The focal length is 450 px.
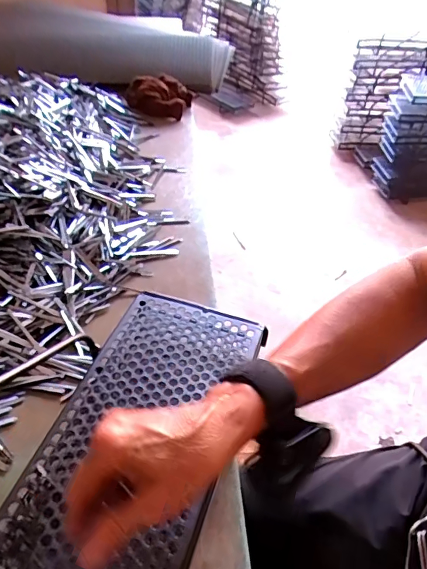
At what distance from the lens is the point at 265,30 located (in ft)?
5.826

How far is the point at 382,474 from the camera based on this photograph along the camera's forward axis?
0.460 meters

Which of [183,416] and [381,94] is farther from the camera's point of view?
[381,94]

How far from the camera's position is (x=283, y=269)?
1.424 m

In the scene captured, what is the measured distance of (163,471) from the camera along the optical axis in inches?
10.48

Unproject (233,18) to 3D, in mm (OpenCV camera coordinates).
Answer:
(82, -1079, 1816)

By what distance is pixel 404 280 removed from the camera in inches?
13.58

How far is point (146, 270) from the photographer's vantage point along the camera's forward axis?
0.612m

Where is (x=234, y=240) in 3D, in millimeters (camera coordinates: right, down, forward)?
(70, -146, 1505)

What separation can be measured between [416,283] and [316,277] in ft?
3.608

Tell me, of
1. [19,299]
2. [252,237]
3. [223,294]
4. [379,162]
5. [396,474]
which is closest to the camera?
[396,474]

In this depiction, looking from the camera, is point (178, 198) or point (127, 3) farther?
point (127, 3)

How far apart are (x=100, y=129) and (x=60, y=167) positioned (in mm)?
169

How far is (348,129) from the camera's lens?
1.802 metres

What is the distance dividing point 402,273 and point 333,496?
0.806 feet

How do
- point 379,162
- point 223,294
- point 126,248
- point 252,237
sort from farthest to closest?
point 379,162 → point 252,237 → point 223,294 → point 126,248

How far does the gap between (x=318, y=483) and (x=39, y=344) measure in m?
0.339

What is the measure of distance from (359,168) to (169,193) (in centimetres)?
122.4

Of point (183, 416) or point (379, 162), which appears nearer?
point (183, 416)

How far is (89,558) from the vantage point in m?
0.258

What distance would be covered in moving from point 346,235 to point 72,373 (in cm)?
125.4

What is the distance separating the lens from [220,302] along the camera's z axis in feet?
4.284

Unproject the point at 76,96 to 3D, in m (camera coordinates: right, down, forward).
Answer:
(-0.263, -0.362, 0.862)
